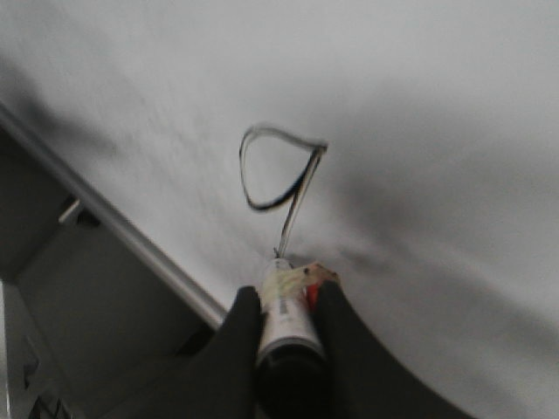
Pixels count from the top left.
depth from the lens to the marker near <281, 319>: 4 inches
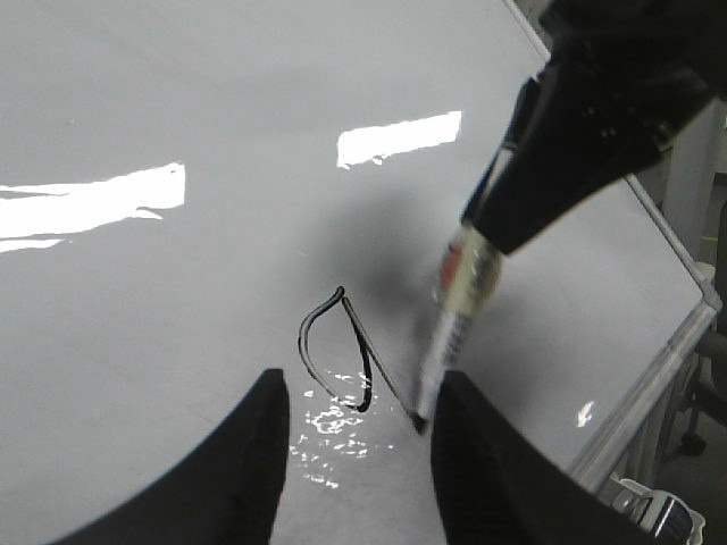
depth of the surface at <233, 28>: 14 inches
